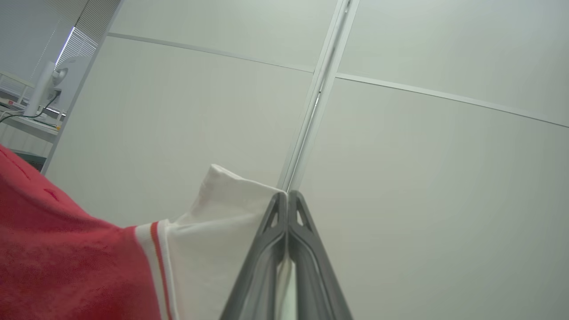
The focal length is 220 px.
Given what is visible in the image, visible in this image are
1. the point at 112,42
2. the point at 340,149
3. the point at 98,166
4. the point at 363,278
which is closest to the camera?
the point at 363,278

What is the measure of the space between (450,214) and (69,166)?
4.572 feet

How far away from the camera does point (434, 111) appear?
0.702 metres

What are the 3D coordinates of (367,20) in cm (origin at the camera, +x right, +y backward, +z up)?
(31.8, -80.0, 58.5)

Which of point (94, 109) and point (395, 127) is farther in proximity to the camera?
point (94, 109)

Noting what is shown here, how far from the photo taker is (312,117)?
2.492ft

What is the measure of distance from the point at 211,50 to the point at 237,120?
33.3 cm

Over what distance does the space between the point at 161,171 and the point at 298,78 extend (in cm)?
60.7

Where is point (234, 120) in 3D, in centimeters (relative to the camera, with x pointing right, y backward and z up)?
(-17.8, -79.8, 20.6)

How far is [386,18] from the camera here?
2.591 feet

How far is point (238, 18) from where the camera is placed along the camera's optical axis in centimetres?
88.2

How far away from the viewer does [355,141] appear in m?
0.723

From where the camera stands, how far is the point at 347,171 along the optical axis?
0.708 m

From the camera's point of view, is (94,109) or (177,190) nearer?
(177,190)

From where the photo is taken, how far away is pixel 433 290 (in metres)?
0.598

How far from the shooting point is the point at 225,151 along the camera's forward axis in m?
0.780

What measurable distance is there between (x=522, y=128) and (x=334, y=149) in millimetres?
590
